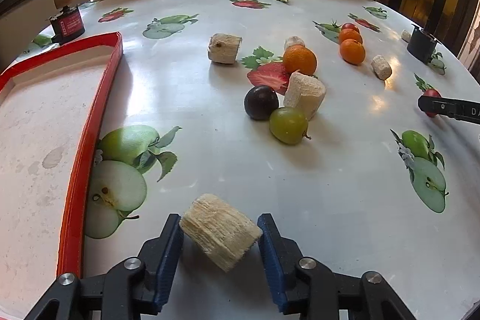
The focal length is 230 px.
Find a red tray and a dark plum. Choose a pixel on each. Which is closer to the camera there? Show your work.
Red tray: at (90, 126), depth ≈ 13.8 cm
Dark plum: at (260, 102), depth ≈ 15.9 cm
Compare the depths: 13.8 < 15.9
Answer: red tray
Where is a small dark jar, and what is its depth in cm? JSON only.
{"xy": [66, 22], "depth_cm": 27.5}
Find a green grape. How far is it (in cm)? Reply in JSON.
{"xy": [288, 124], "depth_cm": 14.7}
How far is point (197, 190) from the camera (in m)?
0.14
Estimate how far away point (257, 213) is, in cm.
13.2
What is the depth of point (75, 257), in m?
0.10
